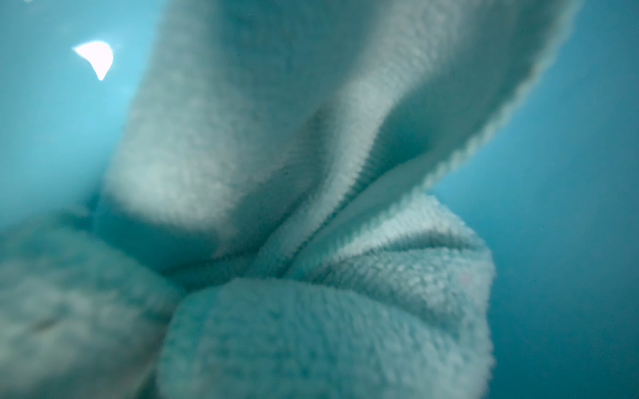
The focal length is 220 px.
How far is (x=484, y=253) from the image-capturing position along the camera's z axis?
0.07 meters

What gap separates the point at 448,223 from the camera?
2.81 inches

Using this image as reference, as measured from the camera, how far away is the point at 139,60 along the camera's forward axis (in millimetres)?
60

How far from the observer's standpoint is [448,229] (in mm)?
71

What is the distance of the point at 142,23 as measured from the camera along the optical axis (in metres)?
0.06

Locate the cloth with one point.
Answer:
[311,241]

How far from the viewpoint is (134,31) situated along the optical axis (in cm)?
5.6

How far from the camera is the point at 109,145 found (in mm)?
66
